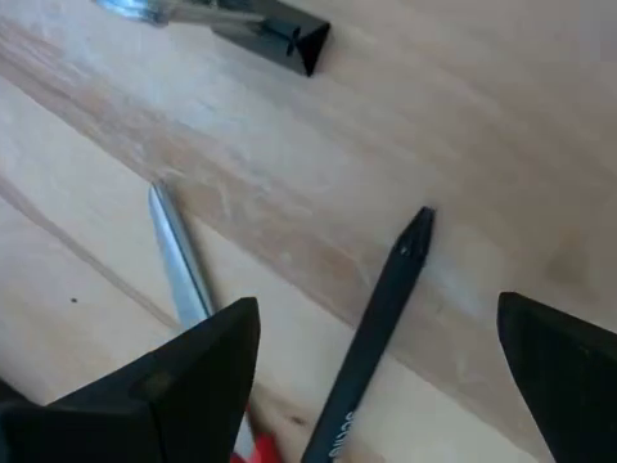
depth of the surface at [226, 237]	5.4in.
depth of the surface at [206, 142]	5.2in.
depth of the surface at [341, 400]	5.0in.
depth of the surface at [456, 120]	4.0in.
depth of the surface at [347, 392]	4.9in.
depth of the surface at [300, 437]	5.7in.
